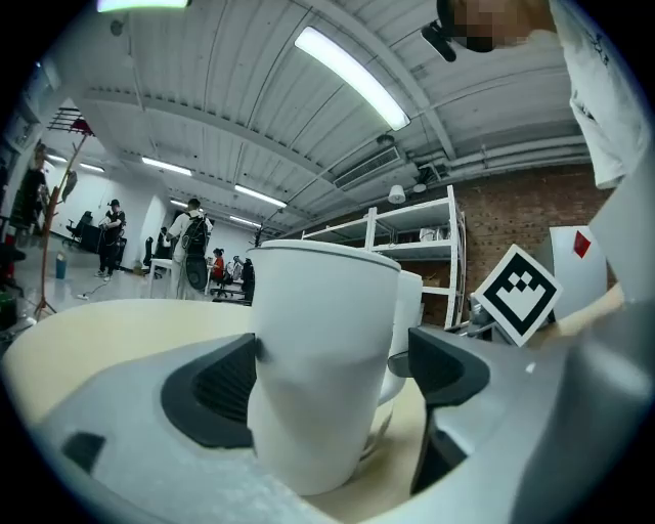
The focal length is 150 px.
The distance from the camera to the surface at (404, 219) comes out to 1.8 m.
Between the surface at (262, 210) and the surface at (326, 187), the greater distance from the camera belongs to the surface at (262, 210).
The surface at (249, 205) has a depth from the camera of 4.4 m.
For the surface at (270, 219) versus the surface at (332, 210), closer to the camera is the surface at (332, 210).
Relative to the camera, the surface at (465, 174) sits at a depth of 1.4 m.
A straight line from the surface at (404, 219) to the surface at (249, 205) would be 4.5 m long.
